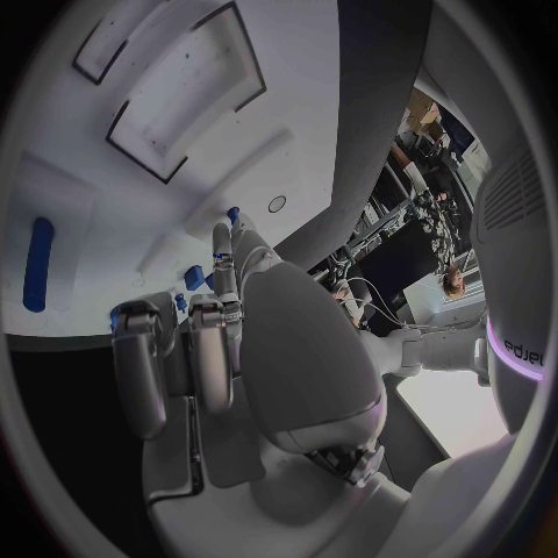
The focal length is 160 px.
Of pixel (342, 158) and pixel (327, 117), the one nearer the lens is pixel (327, 117).
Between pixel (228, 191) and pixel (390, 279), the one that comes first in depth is pixel (228, 191).
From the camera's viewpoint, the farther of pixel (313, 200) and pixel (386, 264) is pixel (386, 264).
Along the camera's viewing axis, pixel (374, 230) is 102 cm out.
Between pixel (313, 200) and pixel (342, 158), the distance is 6 cm.
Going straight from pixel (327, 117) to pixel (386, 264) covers 138 cm.
